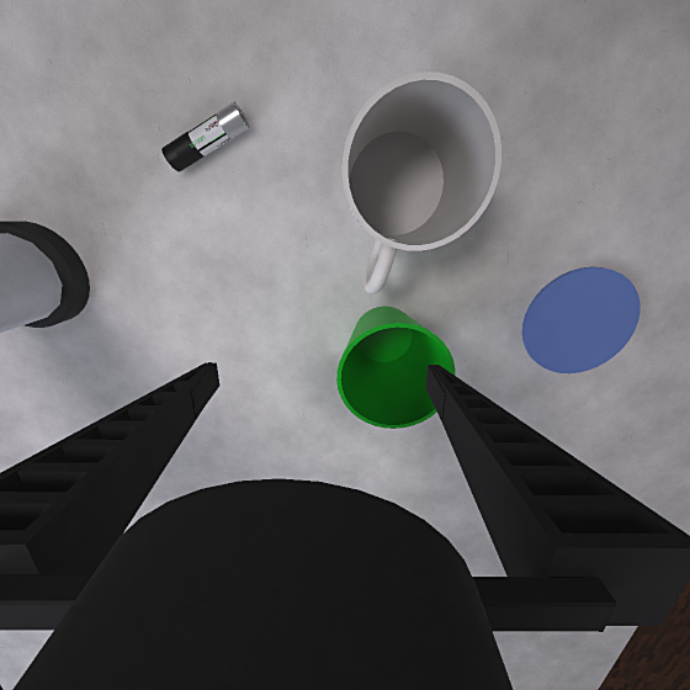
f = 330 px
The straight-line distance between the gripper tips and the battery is 200 millimeters.
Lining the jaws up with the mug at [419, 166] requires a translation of 70 millimeters right and 113 millimeters up.
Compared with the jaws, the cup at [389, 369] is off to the right.
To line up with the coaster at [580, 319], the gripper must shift right.
